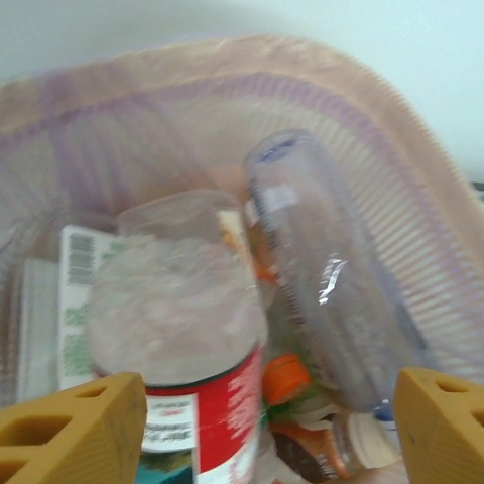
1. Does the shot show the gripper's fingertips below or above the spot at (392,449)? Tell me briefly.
The gripper's fingertips appear above the spot at (392,449) in the shot.
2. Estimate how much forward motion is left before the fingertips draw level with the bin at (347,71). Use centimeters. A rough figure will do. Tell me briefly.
16 cm ahead.
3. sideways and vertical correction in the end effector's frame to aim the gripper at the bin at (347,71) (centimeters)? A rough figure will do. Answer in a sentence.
The gripper should go 4 cm to the right and 6 cm up.
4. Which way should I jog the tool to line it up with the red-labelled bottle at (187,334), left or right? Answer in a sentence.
It's left for the red-labelled bottle at (187,334).
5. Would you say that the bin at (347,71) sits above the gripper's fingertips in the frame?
Yes.
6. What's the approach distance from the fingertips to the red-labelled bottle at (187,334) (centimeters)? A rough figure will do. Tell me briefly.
3 cm in the pointing direction.
